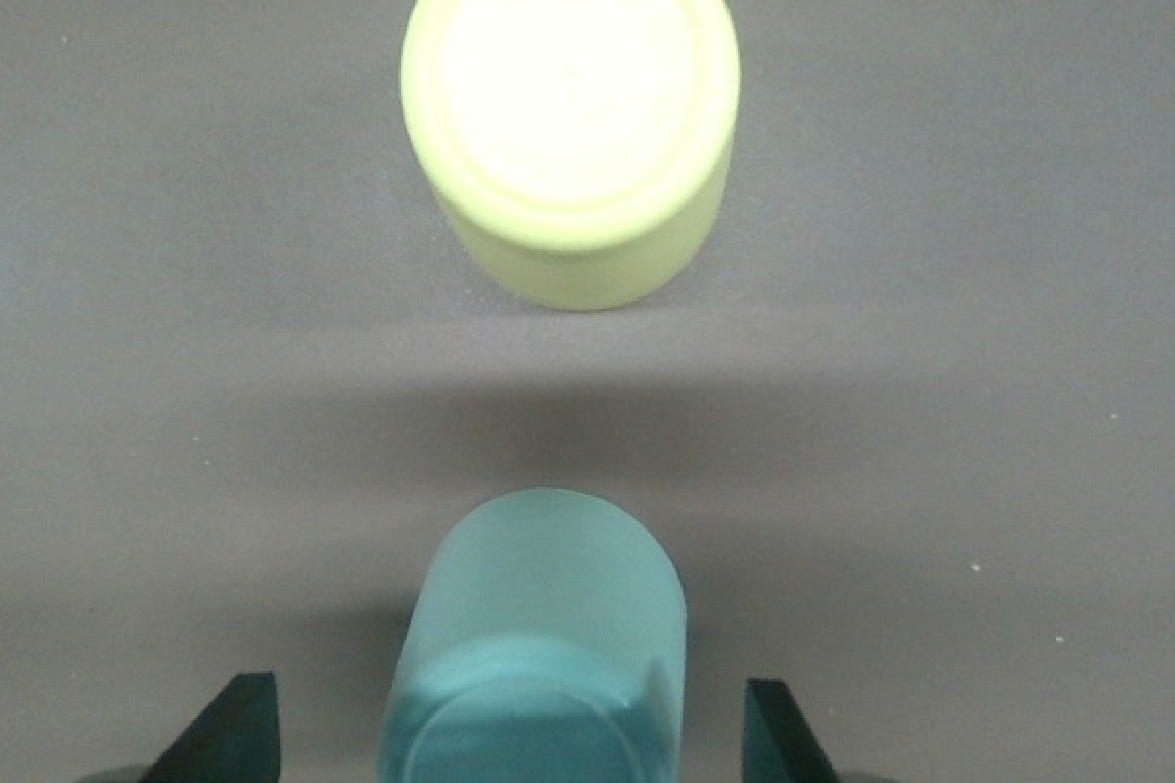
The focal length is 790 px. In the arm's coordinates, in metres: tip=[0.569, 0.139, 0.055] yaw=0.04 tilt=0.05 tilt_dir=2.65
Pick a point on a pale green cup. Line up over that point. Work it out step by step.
Pale green cup: pixel (536, 712)
Spot straight below the gripper: (519, 698)
Error right in the picture: about 0.005 m
Error up in the picture: about 0.009 m
Picture right, in the arm's axes = (cos(yaw), sin(yaw)) = (cos(0.04), sin(0.04)) = (0.999, 0.040)
Picture up, in the arm's axes = (-sin(yaw), cos(yaw)) = (-0.040, 0.999)
Move = error right * picture right + error up * picture up = 0.005 * (0.999, 0.040) + 0.009 * (-0.040, 0.999) = (0.005, 0.009) m
Goal = tip + move = (0.569, 0.139) + (0.005, 0.009) = (0.574, 0.148) m
Length of the move = sqrt(0.005^2 + 0.009^2) = 0.010 m
Lined up before the move (within 0.02 m)? 0.010 < 0.02, so yes
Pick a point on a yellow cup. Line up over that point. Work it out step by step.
Yellow cup: pixel (571, 105)
Spot straight below the gripper: (519, 698)
Error right in the picture: about 0.014 m
Error up in the picture: about 0.113 m
Picture right, in the arm's axes = (cos(yaw), sin(yaw)) = (cos(0.04), sin(0.04)) = (0.999, 0.040)
Picture up, in the arm's axes = (-sin(yaw), cos(yaw)) = (-0.040, 0.999)
Move = error right * picture right + error up * picture up = 0.014 * (0.999, 0.040) + 0.113 * (-0.040, 0.999) = (0.009, 0.113) m
Goal = tip + move = (0.569, 0.139) + (0.009, 0.113) = (0.578, 0.252) m
Length of the move = sqrt(0.009^2 + 0.113^2) = 0.113 m
Lined up before the move (within 0.02 m)? 0.113 >= 0.02, so no
